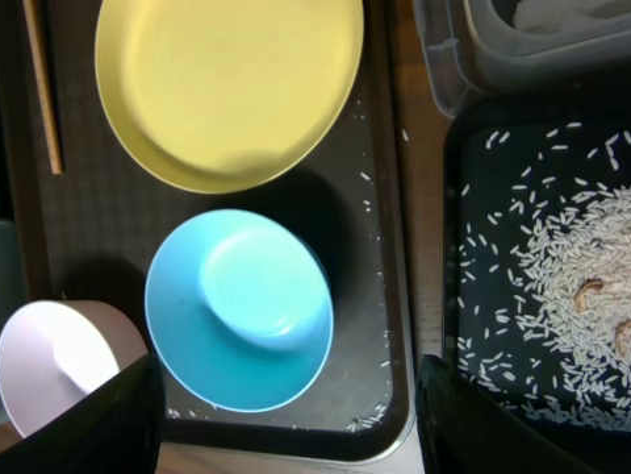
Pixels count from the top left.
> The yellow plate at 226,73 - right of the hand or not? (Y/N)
N
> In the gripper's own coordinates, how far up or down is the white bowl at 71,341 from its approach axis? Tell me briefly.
Move 14.9 centimeters down.
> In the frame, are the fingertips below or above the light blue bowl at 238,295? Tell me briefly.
In the frame, the fingertips are below the light blue bowl at 238,295.
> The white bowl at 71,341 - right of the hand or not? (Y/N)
N
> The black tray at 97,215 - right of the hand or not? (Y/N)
N
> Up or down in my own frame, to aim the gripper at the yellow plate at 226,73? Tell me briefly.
Move up.
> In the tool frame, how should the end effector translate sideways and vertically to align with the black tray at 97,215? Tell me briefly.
It's 14.6 centimeters left and 5.2 centimeters down.
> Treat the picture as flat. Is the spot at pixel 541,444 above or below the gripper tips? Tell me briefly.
In the picture, the spot at pixel 541,444 is below the gripper tips.
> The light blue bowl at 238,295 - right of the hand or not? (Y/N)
N
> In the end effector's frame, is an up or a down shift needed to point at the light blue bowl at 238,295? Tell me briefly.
It's down in the gripper's frame.
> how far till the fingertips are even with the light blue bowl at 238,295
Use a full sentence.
The remaining forward travel before the fingers are even with the light blue bowl at 238,295 is 17.8 centimeters.
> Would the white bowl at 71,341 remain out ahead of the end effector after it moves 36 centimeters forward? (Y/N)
N
